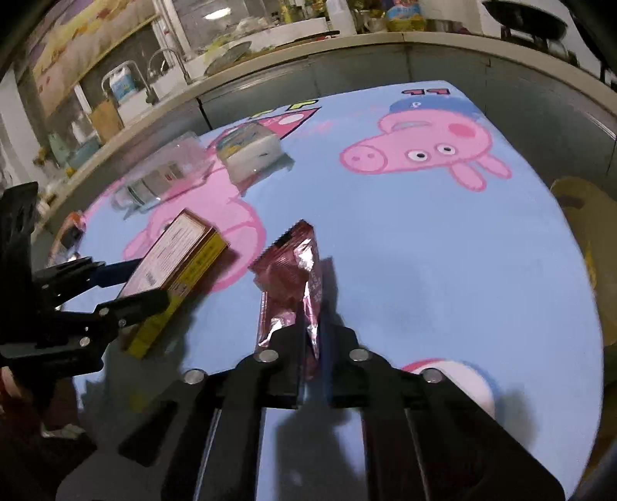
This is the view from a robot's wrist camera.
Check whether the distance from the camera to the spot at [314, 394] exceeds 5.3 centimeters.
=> Yep.
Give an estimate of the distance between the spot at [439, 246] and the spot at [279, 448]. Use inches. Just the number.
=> 6
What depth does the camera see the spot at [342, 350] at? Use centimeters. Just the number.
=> 8
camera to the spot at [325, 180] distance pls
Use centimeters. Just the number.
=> 20
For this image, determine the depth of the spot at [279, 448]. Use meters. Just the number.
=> 0.09
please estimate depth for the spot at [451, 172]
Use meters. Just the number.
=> 0.17
